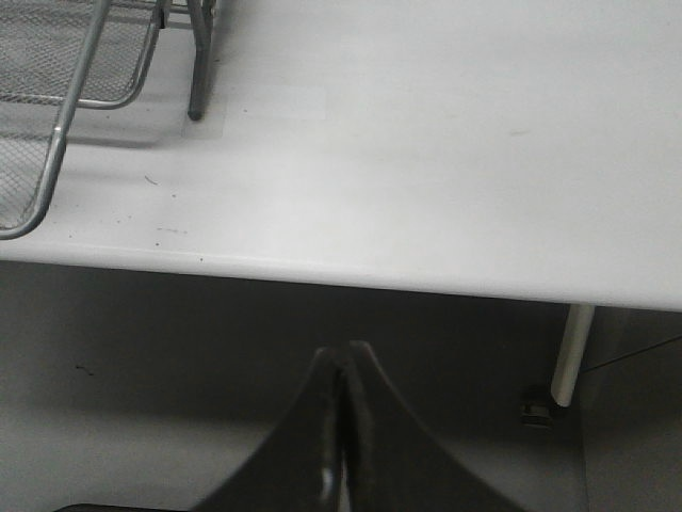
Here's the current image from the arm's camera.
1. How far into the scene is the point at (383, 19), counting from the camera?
The point at (383, 19) sits about 43.9 centimetres away.
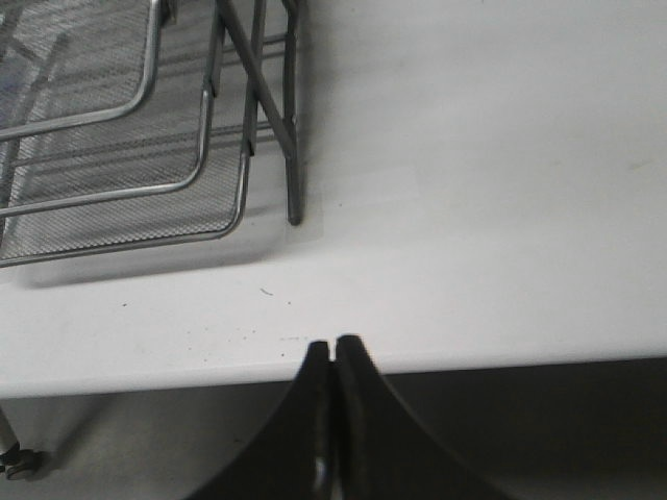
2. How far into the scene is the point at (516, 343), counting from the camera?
The point at (516, 343) sits about 32.0 centimetres away.
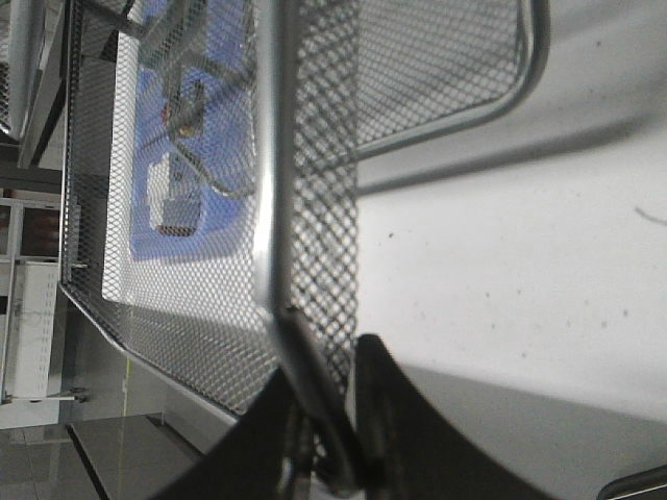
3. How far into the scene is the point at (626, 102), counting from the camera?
The point at (626, 102) sits about 15.9 centimetres away.
